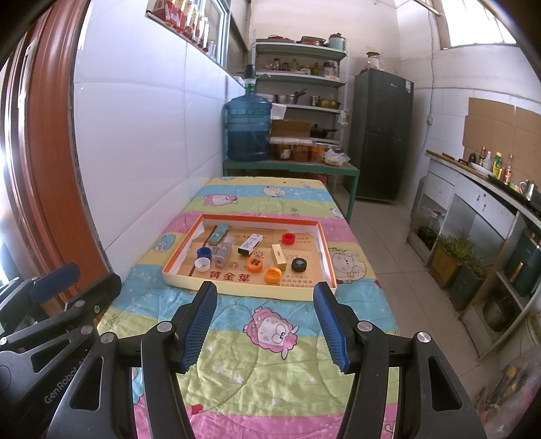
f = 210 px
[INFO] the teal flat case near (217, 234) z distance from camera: 47cm
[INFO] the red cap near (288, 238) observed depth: 49cm
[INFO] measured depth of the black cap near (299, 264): 40cm
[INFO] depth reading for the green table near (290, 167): 115cm
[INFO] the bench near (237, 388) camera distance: 20cm
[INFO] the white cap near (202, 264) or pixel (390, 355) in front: pixel (390, 355)
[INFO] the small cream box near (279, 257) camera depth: 40cm
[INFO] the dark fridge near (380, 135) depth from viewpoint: 175cm
